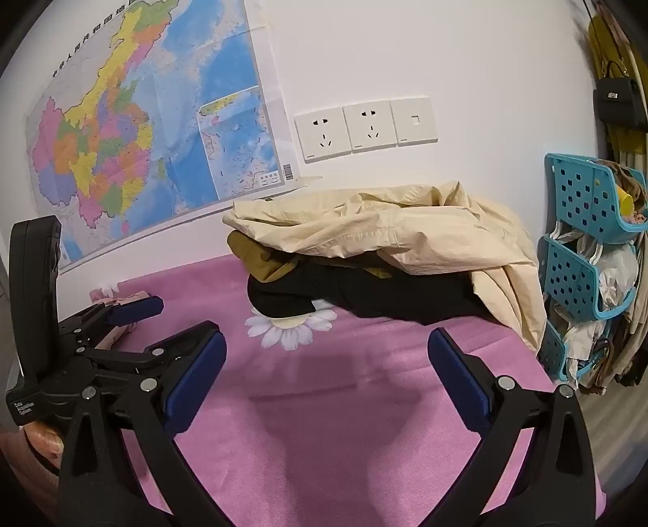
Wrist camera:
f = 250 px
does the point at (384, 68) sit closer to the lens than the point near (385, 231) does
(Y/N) N.
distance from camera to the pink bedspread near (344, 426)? ~18.0 centimetres.
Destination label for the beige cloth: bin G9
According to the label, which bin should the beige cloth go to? Bin G9
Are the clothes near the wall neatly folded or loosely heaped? They are loosely heaped in a rumpled pile.
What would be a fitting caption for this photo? A gripper faces a heap of clothes beneath a colourful wall map.
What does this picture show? Black gripper jaws with dark blue pads reach over a pink cover with a pile of clothes on it, beside a white wall with a map and sockets, and blue baskets hang at the right.
